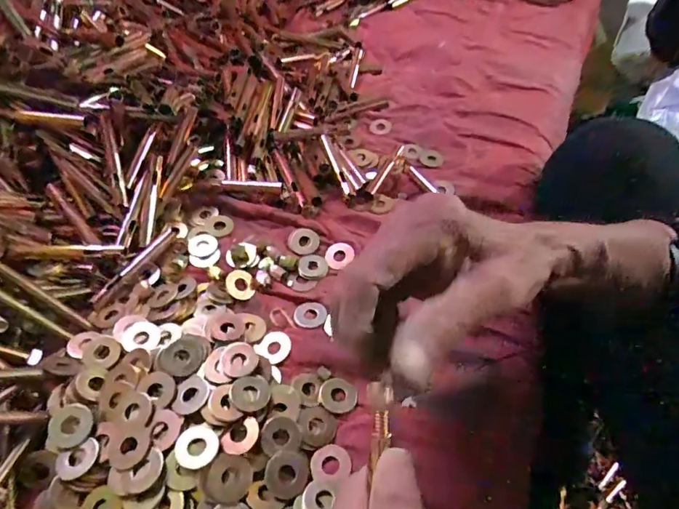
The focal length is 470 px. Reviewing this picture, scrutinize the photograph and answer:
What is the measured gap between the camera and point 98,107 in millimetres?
405

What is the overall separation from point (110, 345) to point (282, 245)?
15.2cm

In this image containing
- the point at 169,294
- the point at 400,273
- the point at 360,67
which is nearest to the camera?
the point at 400,273

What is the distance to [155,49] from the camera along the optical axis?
0.532 metres

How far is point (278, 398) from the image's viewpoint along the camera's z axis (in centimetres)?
30.2

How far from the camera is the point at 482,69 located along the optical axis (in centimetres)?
60.6

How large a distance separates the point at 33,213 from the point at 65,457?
20.3 cm

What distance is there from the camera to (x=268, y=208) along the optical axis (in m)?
0.424

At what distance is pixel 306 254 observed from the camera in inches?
15.67

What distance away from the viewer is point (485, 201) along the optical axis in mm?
449

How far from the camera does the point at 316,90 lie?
56.7 cm

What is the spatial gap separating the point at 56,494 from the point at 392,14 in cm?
71.0

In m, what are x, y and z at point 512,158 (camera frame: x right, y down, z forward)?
(0.185, -0.103, 0.495)

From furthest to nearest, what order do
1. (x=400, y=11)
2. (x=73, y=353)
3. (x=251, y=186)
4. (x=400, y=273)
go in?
(x=400, y=11), (x=251, y=186), (x=73, y=353), (x=400, y=273)

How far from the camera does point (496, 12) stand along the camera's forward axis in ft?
2.416

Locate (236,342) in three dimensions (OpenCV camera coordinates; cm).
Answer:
(-7.1, 6.1, 32.2)

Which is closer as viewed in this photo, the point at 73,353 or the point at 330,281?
the point at 73,353

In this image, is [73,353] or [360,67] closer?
[73,353]

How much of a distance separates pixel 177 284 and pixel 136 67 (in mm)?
224

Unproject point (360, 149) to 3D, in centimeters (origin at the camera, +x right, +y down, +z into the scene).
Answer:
(2.3, -11.3, 49.9)

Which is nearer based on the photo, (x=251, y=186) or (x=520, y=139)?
(x=251, y=186)

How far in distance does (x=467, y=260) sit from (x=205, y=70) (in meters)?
0.421

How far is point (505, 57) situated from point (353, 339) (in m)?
0.557
